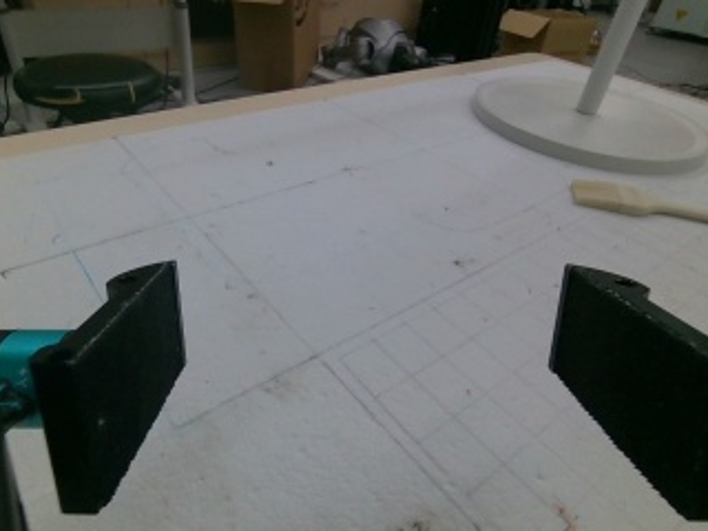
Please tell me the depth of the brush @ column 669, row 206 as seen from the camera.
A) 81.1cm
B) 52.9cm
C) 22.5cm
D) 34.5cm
D) 34.5cm
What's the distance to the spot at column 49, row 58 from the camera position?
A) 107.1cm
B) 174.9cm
A) 107.1cm
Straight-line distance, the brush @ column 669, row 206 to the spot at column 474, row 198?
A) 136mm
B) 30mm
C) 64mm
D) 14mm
A) 136mm
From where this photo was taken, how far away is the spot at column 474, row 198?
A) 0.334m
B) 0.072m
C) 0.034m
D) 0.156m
A) 0.334m
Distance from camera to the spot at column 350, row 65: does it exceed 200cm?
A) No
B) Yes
B) Yes
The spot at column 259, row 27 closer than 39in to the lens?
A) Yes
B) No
B) No
